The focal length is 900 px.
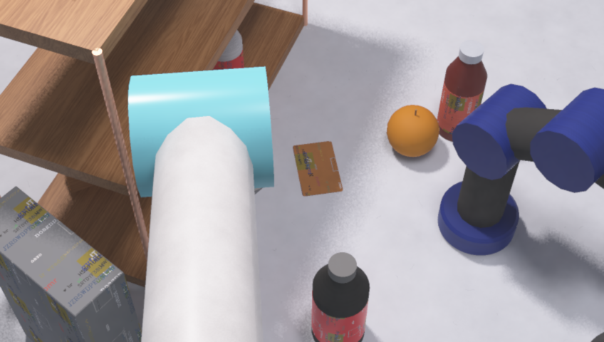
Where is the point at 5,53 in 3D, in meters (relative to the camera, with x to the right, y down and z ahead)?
(-0.438, -0.173, 1.328)

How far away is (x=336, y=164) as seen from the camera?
3.946 feet

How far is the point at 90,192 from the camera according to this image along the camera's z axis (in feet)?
3.784

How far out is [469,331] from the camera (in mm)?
1054

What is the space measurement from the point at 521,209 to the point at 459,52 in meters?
0.218

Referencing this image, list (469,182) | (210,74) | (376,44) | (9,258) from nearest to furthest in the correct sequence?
(210,74) → (9,258) → (469,182) → (376,44)

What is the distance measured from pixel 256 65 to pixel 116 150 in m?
0.391

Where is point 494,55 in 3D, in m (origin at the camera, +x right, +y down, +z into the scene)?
(0.284, -0.171, 1.327)

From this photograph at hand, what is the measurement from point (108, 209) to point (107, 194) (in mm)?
24

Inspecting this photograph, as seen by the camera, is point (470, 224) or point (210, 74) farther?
point (470, 224)

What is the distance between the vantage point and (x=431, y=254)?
3.667 ft

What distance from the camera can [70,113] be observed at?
977 millimetres

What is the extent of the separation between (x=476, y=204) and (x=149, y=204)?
406 millimetres

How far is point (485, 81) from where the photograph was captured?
114.9cm

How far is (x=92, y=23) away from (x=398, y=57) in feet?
2.077

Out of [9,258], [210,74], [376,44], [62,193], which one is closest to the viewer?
[210,74]

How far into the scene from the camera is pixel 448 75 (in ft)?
3.781

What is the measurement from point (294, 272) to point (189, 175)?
469 mm

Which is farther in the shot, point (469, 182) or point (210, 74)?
point (469, 182)

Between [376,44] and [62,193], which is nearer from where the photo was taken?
[62,193]

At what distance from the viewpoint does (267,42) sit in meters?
1.318

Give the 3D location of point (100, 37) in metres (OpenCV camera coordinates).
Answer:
(-0.173, -0.115, 0.772)

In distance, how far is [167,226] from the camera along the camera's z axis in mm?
622
